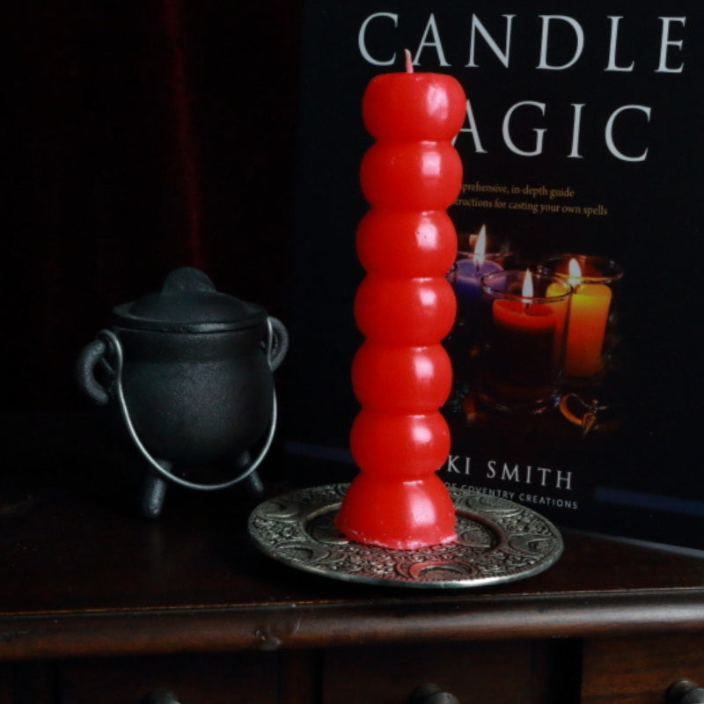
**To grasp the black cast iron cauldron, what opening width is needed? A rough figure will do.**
8 cm

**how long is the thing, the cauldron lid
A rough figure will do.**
6 cm

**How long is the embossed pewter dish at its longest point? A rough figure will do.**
11 cm

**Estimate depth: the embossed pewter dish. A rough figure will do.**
58 cm

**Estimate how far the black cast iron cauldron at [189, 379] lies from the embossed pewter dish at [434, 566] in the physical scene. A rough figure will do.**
12 cm

